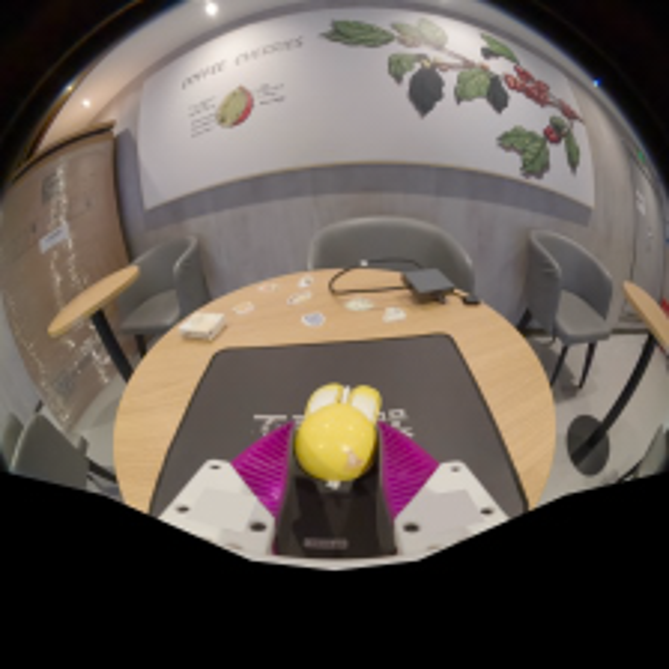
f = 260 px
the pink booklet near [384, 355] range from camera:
pink booklet not visible
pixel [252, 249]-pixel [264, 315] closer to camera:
pixel [264, 315]
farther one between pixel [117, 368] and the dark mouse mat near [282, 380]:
pixel [117, 368]
